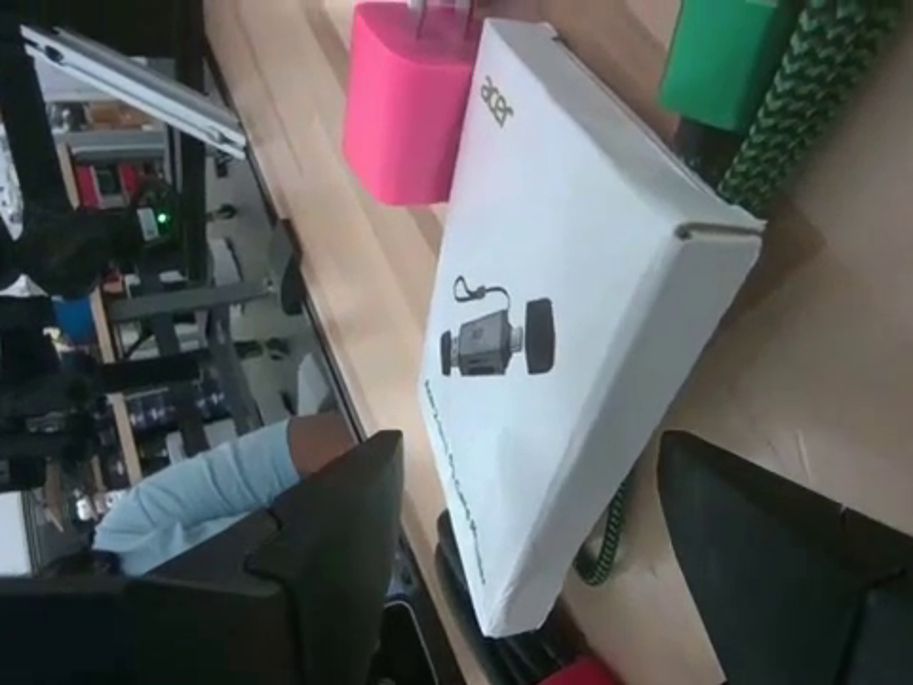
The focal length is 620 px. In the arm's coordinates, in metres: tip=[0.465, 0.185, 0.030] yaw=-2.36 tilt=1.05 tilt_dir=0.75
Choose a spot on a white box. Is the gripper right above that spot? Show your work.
White box: at (567, 362)
Spot straight below the gripper: (553, 445)
Error right in the image ~ 0.003 m
Error up in the image ~ 0.016 m
Image right, in the arm's axes = (cos(yaw), sin(yaw)) = (cos(-2.36), sin(-2.36)) = (-0.710, -0.704)
Image up, in the arm's axes = (-sin(yaw), cos(yaw)) = (0.704, -0.710)
Move = error right * image right + error up * image up = 0.003 * (-0.710, -0.704) + 0.016 * (0.704, -0.710) = (0.009, -0.013) m
New position = tip + move = (0.465, 0.185) + (0.009, -0.013) = (0.474, 0.172) m
Length of the move = sqrt(0.009**2 + (-0.013)**2) = 0.016 m
Lined up (within 0.02 m)? 0.016 < 0.02, so yes
